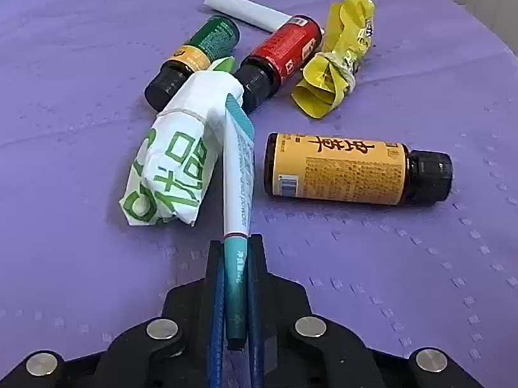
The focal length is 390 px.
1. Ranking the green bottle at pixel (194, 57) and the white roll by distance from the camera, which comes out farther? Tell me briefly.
That would be the white roll.
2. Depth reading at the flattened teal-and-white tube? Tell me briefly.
Roughly 12.9 cm from the viewpoint.
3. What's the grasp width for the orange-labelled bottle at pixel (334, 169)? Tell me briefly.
It measures about 2.3 cm.
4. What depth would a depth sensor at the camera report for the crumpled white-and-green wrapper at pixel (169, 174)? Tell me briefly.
The camera is 13.0 cm from the crumpled white-and-green wrapper at pixel (169, 174).
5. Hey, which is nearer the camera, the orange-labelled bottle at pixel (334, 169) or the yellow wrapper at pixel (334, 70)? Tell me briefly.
the orange-labelled bottle
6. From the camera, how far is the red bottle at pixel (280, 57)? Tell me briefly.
Approximately 18.9 cm.
